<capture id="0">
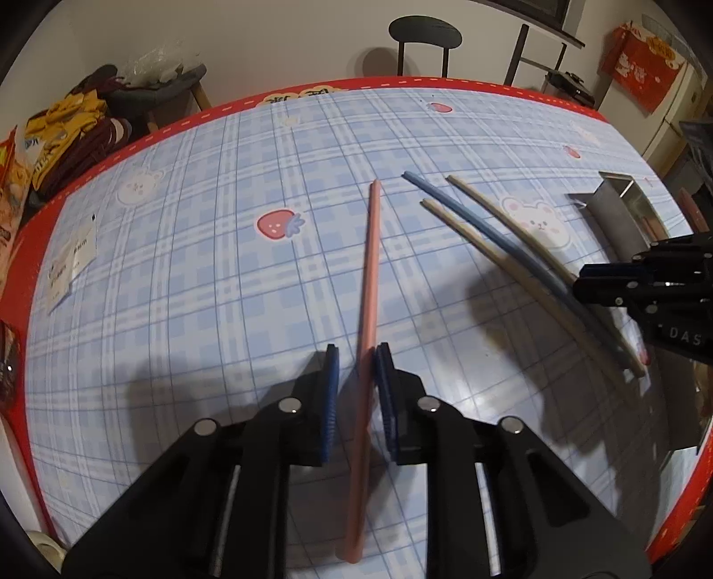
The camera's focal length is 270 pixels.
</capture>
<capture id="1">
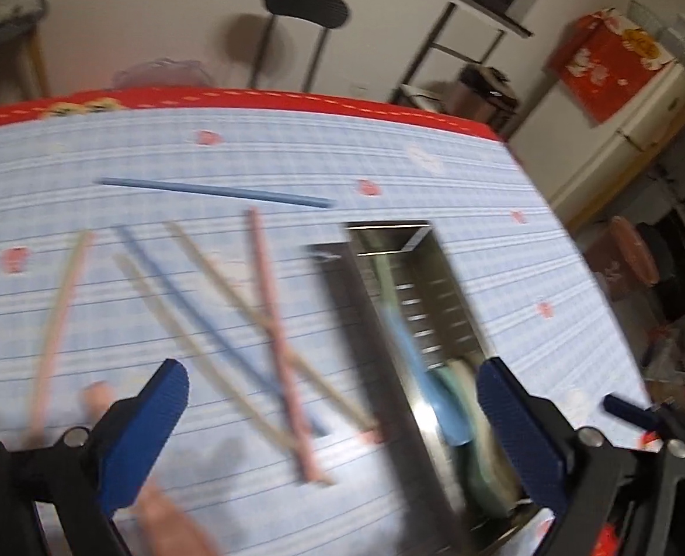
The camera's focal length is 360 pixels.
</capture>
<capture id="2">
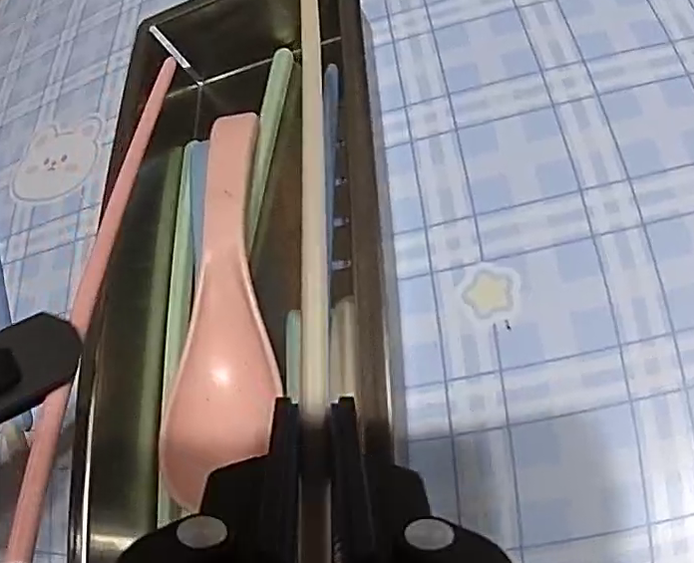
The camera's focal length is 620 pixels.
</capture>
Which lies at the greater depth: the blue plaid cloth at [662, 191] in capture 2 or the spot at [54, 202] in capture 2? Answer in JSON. {"answer": "spot at [54, 202] in capture 2"}
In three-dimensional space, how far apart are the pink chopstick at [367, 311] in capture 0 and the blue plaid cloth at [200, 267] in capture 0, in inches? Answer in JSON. {"answer_in": 4.2}
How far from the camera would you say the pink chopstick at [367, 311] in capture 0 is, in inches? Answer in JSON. {"answer_in": 5.5}
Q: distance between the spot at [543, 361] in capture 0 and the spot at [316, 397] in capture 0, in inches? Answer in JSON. {"answer_in": 5.1}
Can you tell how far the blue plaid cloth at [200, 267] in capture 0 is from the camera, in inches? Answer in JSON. {"answer_in": 6.0}
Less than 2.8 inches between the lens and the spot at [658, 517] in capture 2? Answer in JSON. {"answer": false}
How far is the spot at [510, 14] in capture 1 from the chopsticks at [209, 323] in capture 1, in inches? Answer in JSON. {"answer_in": 73.7}
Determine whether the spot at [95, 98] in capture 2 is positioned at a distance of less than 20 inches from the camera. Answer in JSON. {"answer": true}
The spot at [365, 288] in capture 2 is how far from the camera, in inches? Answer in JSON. {"answer_in": 6.2}
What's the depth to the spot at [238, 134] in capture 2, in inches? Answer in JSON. {"answer_in": 8.3}
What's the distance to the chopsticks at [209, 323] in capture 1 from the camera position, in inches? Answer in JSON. {"answer_in": 9.6}
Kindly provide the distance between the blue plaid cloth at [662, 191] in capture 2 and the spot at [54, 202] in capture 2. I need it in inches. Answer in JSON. {"answer_in": 10.2}
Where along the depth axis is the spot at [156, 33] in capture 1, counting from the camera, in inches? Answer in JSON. {"answer_in": 31.1}
